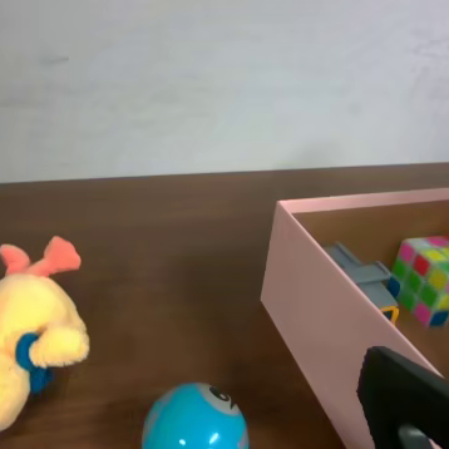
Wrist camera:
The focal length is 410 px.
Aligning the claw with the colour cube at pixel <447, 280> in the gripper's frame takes 22.4 centimetres to the right and 11.1 centimetres down.
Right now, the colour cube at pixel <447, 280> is 32.3 centimetres from the gripper tips.
